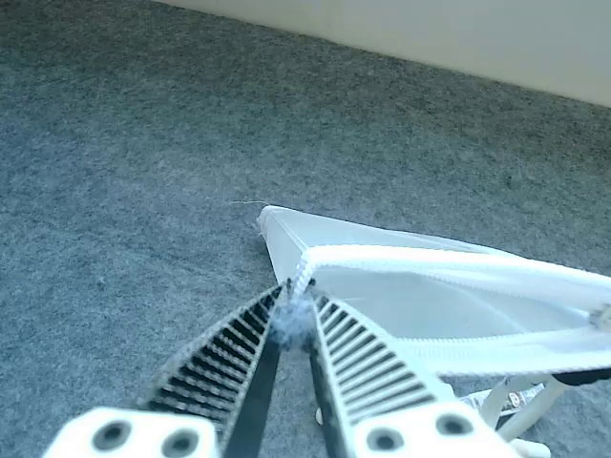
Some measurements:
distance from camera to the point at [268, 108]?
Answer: That's 0.395 m.
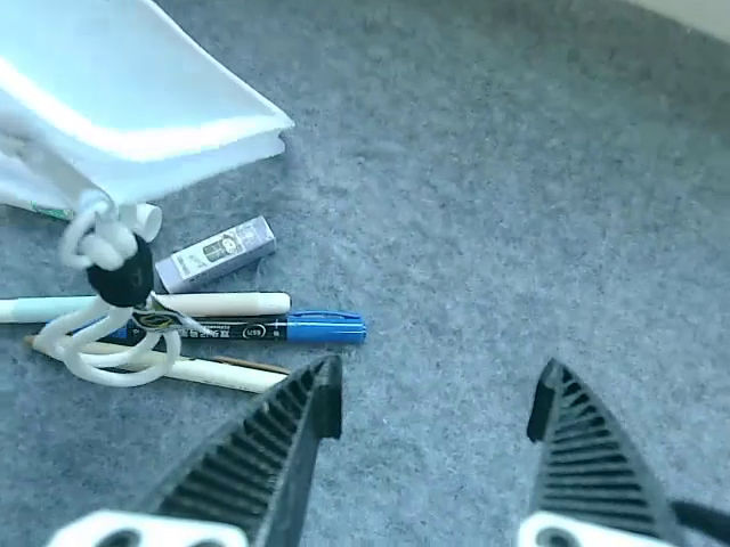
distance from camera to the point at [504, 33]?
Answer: That's 0.358 m.
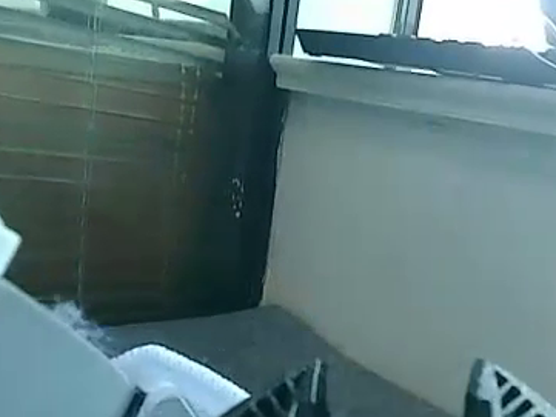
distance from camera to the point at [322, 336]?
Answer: That's 0.639 m.
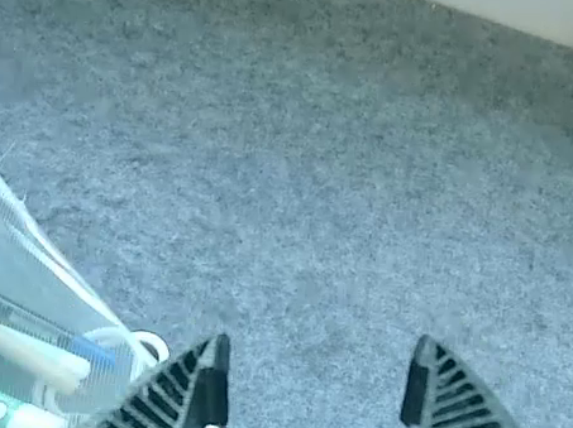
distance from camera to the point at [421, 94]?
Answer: That's 0.434 m.
